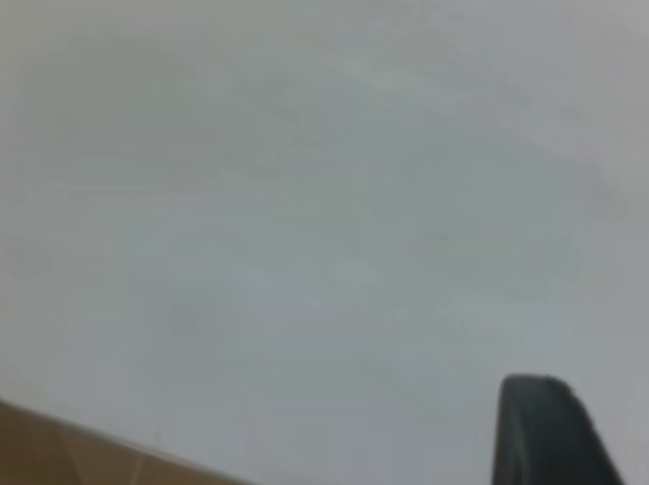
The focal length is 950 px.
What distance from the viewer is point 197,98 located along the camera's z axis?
46.3 cm

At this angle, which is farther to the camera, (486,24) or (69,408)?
(486,24)

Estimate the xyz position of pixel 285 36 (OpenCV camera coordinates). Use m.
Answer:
(-0.020, -0.104, 0.480)

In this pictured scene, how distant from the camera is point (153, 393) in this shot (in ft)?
1.35

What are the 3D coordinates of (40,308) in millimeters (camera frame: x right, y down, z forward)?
(-126, 29, 418)

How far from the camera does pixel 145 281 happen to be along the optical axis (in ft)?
1.40

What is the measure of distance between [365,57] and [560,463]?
1.297 feet

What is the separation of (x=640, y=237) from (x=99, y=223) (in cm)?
25.2

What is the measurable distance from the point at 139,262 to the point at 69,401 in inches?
2.68

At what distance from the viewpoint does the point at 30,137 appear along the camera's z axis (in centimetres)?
44.7

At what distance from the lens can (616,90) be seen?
488 millimetres

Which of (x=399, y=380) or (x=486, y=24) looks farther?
(x=486, y=24)

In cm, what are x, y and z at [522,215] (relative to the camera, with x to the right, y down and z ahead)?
(9.3, -1.3, 45.9)

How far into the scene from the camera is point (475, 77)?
483 mm

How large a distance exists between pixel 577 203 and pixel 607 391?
0.295 feet

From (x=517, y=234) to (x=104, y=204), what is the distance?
0.635 ft

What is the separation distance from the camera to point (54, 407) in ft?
1.33

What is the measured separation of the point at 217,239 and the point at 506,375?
142mm

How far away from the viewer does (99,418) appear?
15.94 inches

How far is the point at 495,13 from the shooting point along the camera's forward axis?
49.7 centimetres
